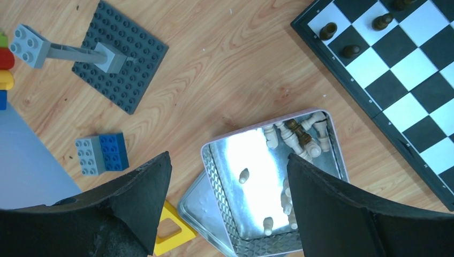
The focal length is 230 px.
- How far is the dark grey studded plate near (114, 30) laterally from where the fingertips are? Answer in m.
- Left: 0.180 metres
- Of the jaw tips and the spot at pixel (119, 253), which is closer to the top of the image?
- The jaw tips
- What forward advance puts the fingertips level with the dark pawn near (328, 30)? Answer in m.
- 0.167 metres
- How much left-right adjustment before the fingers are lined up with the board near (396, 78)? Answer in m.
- Right: 0.200 metres
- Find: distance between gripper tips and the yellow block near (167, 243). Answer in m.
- 0.336 metres
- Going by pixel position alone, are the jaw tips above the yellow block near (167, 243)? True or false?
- True
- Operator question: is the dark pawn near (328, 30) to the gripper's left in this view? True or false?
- False
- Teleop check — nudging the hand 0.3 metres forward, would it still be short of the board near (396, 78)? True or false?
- False
